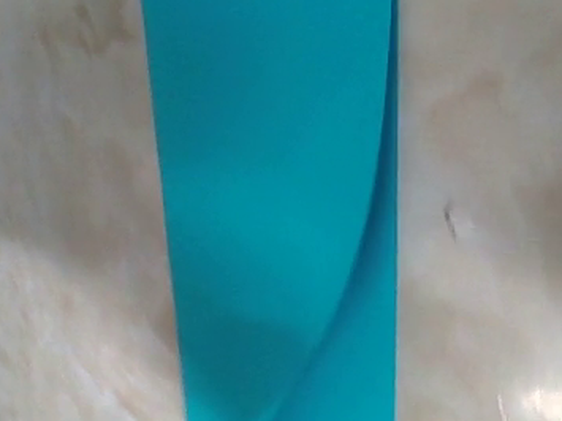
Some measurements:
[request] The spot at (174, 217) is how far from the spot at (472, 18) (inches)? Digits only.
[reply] 4.9
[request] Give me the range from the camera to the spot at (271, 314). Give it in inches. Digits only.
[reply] 7.2
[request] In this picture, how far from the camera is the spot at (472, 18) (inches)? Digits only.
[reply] 4.8
